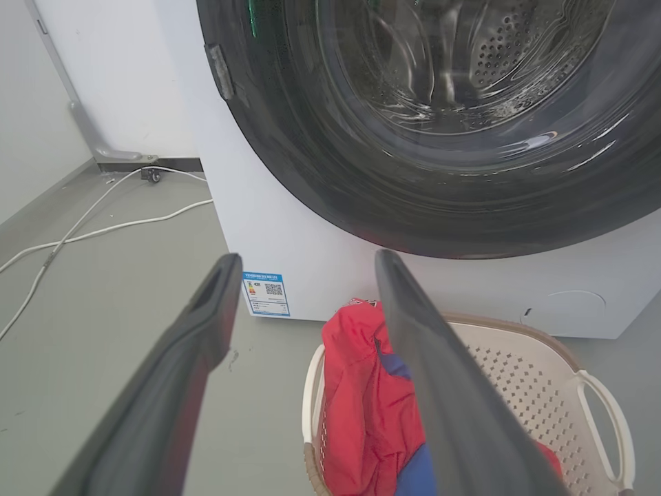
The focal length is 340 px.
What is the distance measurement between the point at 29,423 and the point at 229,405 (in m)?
0.331

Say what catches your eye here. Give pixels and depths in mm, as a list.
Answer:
- slim grey post [82,124]: 1007 mm
- small caster [151,175]: 1074 mm

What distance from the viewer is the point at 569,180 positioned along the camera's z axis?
0.329 m

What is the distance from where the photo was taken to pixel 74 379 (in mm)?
573

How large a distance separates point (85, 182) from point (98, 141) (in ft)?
0.463

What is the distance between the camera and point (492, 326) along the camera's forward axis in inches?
17.28

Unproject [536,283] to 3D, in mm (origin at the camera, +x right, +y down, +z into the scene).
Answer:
(287, 50, 474)

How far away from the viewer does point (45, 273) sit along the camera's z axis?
2.577ft

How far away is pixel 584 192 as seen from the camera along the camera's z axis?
32.9 centimetres

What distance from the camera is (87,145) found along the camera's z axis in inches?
41.12

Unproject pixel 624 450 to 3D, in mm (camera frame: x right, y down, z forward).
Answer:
(265, 183, 297)

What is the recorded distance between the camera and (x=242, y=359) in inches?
22.94

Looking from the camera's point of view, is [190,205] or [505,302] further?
[190,205]

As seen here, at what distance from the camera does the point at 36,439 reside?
49.9 cm

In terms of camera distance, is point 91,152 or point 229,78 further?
point 91,152

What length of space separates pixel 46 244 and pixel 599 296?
1.206 m

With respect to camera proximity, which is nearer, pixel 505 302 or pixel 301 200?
pixel 301 200

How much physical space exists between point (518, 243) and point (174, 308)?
24.49 inches
